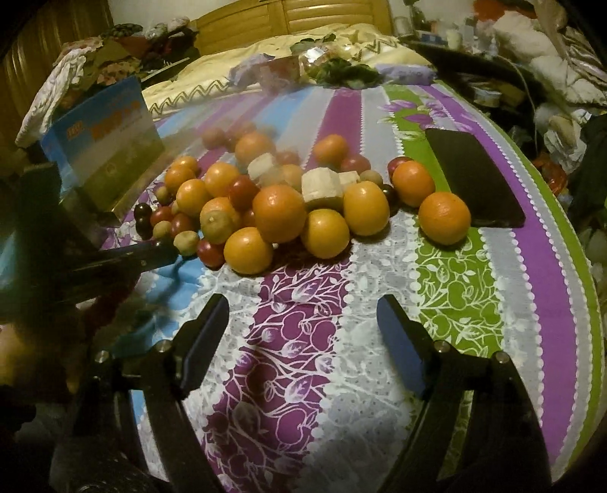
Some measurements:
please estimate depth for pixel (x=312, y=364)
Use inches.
4.9 in.
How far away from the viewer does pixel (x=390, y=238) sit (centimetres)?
17.3 cm.
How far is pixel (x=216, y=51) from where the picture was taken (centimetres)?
124.6 cm.
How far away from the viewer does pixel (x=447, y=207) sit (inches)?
5.6 in.
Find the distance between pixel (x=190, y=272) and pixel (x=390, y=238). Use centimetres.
17.3 cm.
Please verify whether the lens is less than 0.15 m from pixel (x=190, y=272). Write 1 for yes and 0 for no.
0
